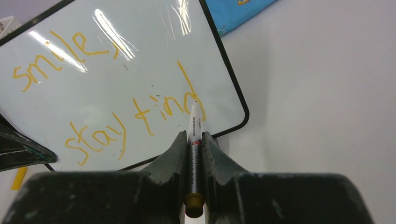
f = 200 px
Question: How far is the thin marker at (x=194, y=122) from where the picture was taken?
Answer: 166 mm

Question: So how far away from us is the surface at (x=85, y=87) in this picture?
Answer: 250 mm

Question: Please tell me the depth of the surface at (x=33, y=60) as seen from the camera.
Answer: 236 mm

